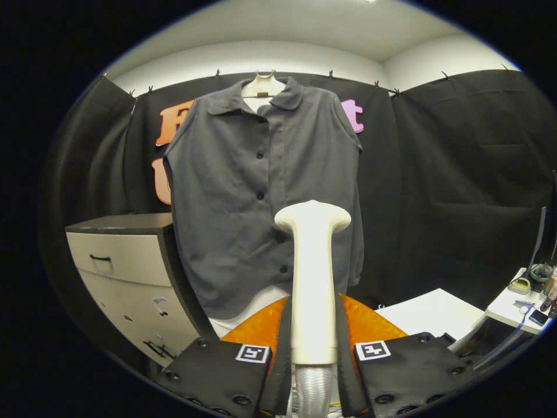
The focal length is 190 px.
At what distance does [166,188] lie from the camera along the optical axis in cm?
96.3

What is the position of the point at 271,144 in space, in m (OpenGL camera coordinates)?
(-0.021, 0.163, -0.402)

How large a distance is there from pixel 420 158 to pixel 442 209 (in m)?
0.44

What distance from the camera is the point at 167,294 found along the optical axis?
1.271ft

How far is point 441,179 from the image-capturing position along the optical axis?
85.7 centimetres

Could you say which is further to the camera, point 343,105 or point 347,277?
point 343,105

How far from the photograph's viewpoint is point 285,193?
0.41 meters

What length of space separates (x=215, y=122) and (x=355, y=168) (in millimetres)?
351

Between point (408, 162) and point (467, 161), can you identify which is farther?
point (408, 162)

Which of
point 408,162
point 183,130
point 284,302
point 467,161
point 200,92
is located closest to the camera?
point 284,302

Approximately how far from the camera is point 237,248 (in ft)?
1.31

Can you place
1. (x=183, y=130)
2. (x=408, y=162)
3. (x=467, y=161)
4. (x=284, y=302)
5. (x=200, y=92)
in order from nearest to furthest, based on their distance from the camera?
(x=284, y=302) → (x=183, y=130) → (x=467, y=161) → (x=200, y=92) → (x=408, y=162)

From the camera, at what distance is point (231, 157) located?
1.294 ft

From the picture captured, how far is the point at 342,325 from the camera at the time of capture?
78mm

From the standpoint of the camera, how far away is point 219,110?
390mm

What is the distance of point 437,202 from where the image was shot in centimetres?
89.3

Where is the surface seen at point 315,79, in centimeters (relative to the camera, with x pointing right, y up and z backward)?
(21.6, 111.3, -108.5)

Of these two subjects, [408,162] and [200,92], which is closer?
[200,92]

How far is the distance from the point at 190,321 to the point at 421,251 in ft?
4.50

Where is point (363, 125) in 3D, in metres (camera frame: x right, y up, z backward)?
(0.567, 0.688, -1.124)

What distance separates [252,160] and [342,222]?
0.895 feet

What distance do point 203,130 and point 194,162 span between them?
0.304 ft

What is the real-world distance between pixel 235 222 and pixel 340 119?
0.38 meters
